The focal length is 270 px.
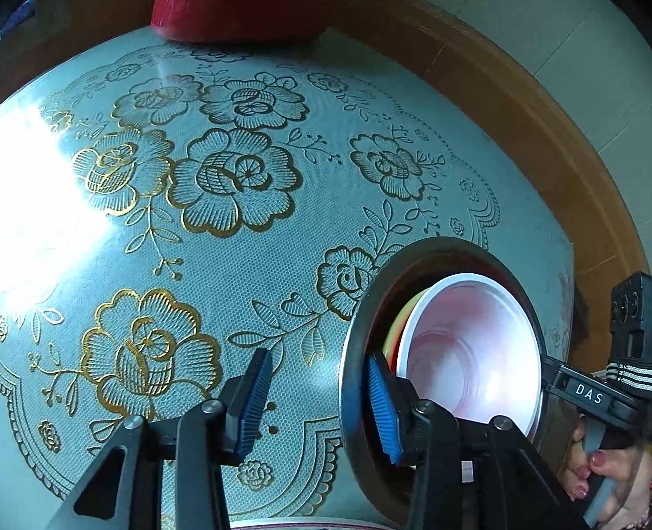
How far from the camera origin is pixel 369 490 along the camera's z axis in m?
0.083

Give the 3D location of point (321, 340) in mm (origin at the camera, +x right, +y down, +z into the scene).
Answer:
(-3, 47, 164)

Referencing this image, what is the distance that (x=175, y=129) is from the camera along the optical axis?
0.199m

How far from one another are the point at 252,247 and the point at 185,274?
0.157 feet

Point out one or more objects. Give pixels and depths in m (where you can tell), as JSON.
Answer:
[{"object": "red lidded pot", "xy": [236, 4]}, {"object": "large steel bowl", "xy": [353, 372], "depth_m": 0.104}]

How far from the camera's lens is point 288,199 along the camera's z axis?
20.0 centimetres

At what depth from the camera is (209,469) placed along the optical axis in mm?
46

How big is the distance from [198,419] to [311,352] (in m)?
0.101

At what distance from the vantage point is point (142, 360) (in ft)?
0.406

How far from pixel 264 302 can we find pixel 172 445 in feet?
0.358

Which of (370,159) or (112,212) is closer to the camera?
(112,212)

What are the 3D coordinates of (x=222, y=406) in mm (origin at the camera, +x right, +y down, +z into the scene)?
(-32, 43, 71)

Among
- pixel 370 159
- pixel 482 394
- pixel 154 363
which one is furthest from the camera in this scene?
pixel 370 159

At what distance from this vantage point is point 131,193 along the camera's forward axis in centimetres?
16.2

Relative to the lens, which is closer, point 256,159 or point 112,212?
point 112,212

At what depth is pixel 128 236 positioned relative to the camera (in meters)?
0.150

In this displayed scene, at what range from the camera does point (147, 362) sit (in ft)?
0.410

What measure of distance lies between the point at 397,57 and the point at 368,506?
136.0 cm
